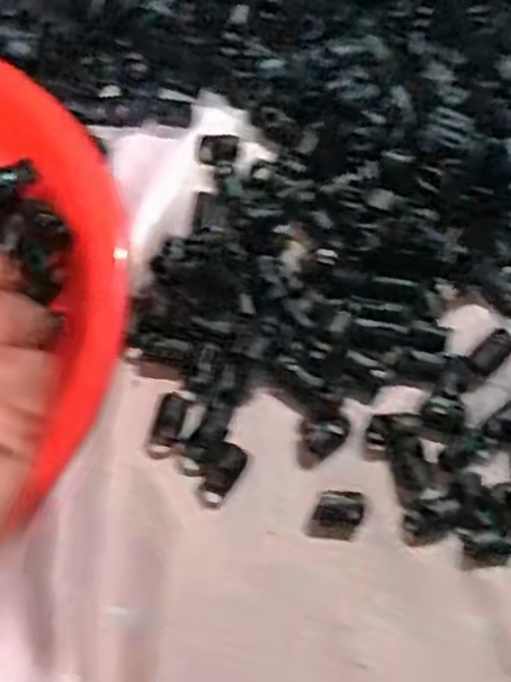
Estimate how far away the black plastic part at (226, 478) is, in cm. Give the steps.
Edge pixels: (241, 447), (202, 501)
Actual size ≈ 2.7 cm
Size in the image = √((241 - 202)² + (501 - 447)²) = 67 px
Focal length ≈ 730 px
Distance from the camera = focal length × actual size / size in the image = 730 × 2.7 / 67 = 29.4 cm
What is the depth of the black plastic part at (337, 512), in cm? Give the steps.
Edge pixels: (309, 515), (366, 515)
Actual size ≈ 2.3 cm
Size in the image = 366 - 309 = 57 px
Distance from the camera = focal length × actual size / size in the image = 730 × 2.3 / 57 = 29.5 cm
